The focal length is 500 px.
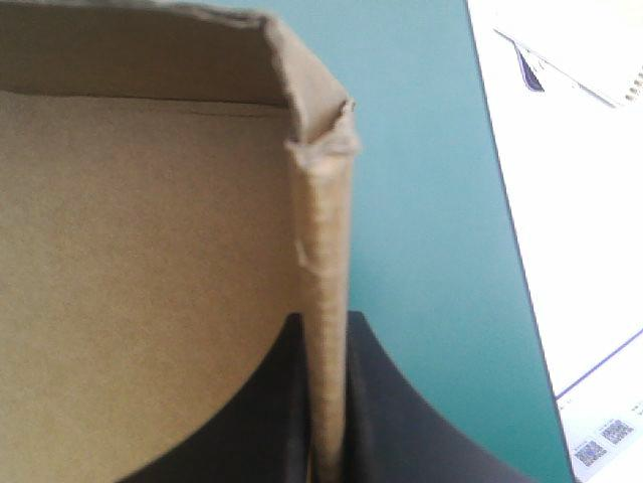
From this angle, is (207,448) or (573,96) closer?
(207,448)

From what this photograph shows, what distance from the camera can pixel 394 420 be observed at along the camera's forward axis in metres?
0.075

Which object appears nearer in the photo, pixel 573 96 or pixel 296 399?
pixel 296 399

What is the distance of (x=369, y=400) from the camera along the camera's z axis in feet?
0.264

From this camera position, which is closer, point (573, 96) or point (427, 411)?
point (427, 411)

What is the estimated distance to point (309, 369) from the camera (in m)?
0.091

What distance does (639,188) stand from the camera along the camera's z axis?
0.351 metres

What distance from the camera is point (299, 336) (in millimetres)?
104

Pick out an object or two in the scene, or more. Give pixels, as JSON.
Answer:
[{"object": "brown box", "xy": [152, 253]}]

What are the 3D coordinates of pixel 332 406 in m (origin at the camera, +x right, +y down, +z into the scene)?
(0.002, 0.032, 0.085)

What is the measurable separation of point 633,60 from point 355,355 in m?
0.360

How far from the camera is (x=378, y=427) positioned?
0.073 metres

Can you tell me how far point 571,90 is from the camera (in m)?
0.347

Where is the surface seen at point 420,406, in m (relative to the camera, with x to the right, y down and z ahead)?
(0.016, 0.030, 0.080)

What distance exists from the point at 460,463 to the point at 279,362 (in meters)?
0.039

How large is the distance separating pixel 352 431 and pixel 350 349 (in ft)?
0.076

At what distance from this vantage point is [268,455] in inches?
2.54
